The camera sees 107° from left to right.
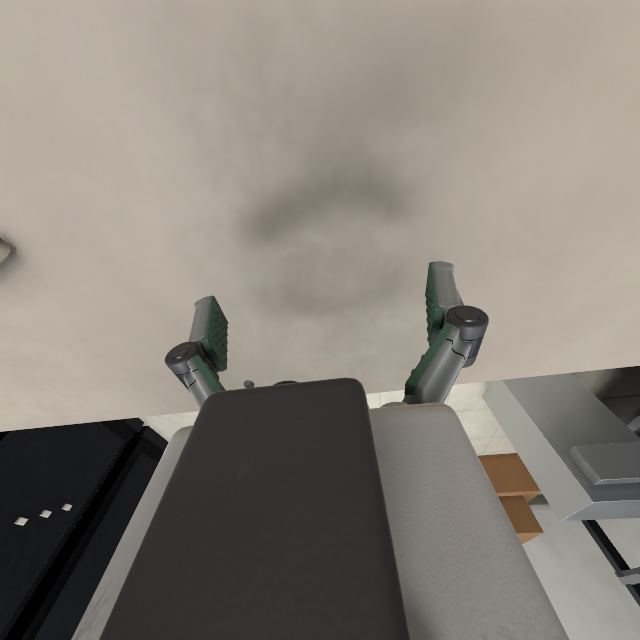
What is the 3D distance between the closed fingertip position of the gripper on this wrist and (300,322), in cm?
12.9

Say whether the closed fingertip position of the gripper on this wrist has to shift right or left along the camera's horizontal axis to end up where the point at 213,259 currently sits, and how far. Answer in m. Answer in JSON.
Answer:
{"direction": "left", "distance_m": 0.106}

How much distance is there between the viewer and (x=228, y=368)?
0.335 metres

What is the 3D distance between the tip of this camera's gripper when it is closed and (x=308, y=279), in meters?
0.094

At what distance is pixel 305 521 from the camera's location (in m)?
0.028

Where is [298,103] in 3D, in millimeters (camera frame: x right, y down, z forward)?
(-15, -151, 163)

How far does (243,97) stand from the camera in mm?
161

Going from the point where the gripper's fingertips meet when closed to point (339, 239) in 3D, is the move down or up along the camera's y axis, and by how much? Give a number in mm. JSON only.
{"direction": "up", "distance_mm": 59}

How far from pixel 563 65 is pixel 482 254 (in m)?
0.128

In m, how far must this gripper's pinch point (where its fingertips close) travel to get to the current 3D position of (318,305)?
0.110

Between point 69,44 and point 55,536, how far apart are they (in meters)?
2.271

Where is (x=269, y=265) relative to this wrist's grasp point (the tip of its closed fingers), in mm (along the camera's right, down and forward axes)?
(-51, -38, 80)

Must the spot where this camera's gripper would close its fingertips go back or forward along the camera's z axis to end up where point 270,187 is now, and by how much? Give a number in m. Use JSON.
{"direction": "forward", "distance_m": 0.037}

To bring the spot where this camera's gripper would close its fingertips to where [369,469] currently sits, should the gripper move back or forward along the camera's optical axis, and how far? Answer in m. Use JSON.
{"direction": "back", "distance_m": 0.126}

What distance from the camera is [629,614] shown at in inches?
93.28

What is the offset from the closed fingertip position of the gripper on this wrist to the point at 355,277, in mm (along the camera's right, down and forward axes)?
(38, -28, 88)

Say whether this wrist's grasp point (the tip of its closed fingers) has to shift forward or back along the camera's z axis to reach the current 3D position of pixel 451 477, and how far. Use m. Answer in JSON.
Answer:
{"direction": "back", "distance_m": 0.112}

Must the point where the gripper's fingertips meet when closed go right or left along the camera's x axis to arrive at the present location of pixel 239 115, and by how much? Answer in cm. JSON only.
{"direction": "left", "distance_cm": 5.7}

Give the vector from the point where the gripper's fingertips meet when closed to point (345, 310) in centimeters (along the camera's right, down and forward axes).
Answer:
(3.0, 0.6, 11.5)

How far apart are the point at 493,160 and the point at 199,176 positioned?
0.234m
